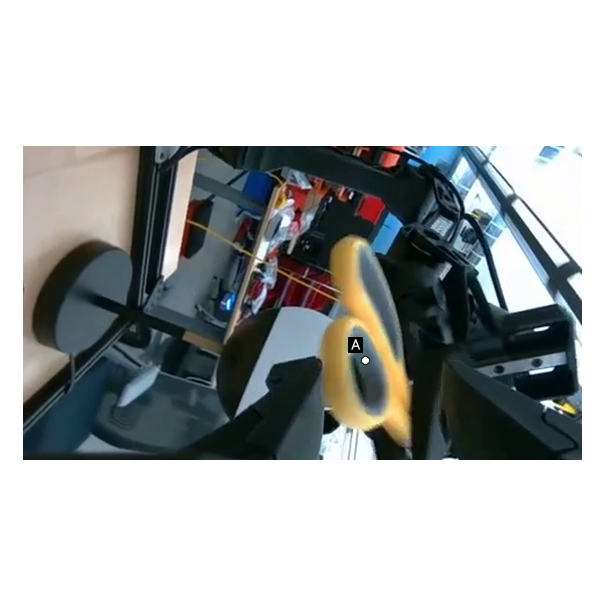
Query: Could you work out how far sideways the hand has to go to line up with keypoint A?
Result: 0.3 cm left
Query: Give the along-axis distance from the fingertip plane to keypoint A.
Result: 3.6 cm
